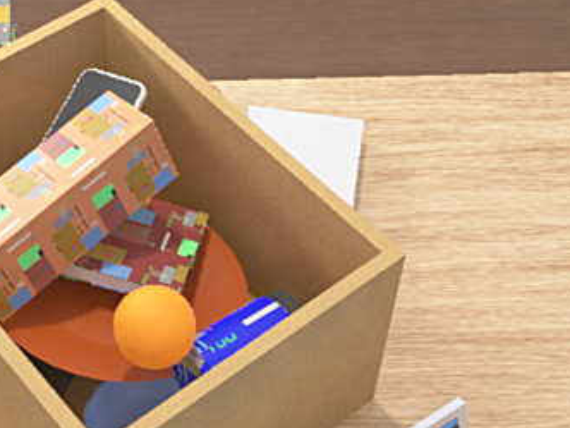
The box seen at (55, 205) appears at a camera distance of 95.6 centimeters.
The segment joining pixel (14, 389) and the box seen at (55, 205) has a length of 15.6 centimeters.
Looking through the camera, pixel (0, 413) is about 97.8 centimeters away.
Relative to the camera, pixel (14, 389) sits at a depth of 88.9 centimeters.
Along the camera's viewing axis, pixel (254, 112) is 129.6 centimeters out.
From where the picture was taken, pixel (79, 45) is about 112.7 centimeters away.
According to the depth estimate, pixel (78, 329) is 102.0 centimeters from the camera.
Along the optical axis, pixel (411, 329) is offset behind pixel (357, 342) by 17.1 centimeters.
